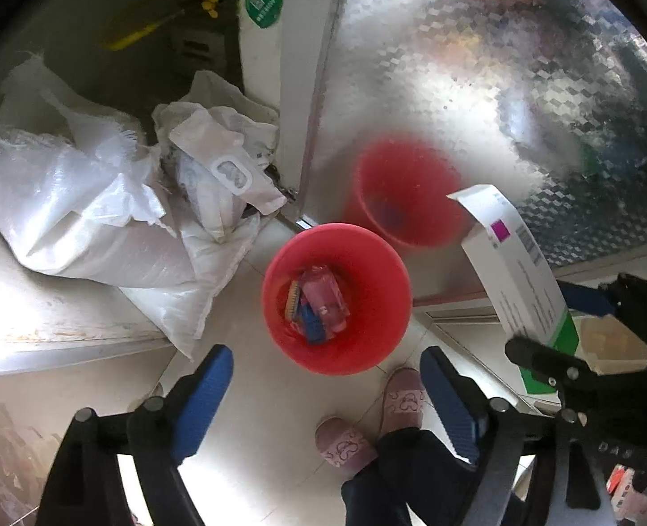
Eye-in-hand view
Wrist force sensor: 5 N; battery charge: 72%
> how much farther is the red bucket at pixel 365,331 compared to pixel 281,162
approx. 109 mm
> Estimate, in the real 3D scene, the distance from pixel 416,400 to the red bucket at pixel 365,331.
approx. 244 mm
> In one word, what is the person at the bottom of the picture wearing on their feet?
Slippers
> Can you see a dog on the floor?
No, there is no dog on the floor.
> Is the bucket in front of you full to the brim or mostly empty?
The bucket is mostly empty, with just a few items at the bottom.
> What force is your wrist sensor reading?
My wrist force sensor is reading 5 N.
